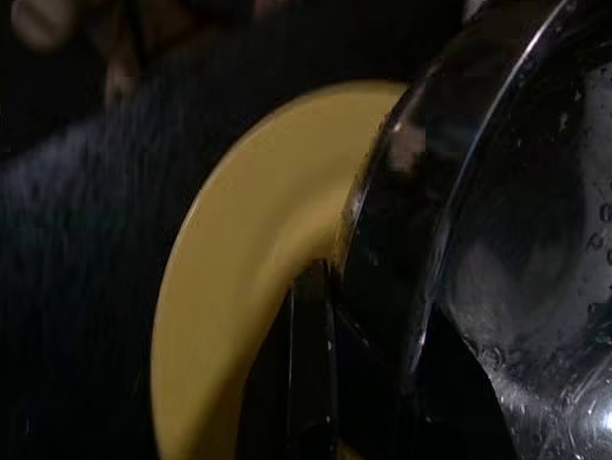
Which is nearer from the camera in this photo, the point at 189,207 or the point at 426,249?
the point at 426,249

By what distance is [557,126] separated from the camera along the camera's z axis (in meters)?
0.13

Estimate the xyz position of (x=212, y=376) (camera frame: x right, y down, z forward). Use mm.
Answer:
(-30, 47, 157)

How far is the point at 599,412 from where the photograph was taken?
161 mm

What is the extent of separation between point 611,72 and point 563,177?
0.03 metres

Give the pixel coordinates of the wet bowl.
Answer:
[548, 257]

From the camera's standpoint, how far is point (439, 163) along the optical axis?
6.6 cm

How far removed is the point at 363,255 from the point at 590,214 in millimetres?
111

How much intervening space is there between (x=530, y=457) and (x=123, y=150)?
163 mm

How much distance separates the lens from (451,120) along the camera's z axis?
66 mm

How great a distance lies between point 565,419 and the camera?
158 millimetres

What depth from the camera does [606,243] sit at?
0.16 metres

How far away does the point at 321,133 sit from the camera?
0.19 metres

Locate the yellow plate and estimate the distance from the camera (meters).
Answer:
(231, 281), 0.165 meters

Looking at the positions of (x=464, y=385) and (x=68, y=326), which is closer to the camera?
(x=464, y=385)

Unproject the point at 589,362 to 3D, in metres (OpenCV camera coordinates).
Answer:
(0.095, 0.044, 0.162)

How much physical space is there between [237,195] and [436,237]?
109 mm

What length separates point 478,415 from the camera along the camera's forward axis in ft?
0.22
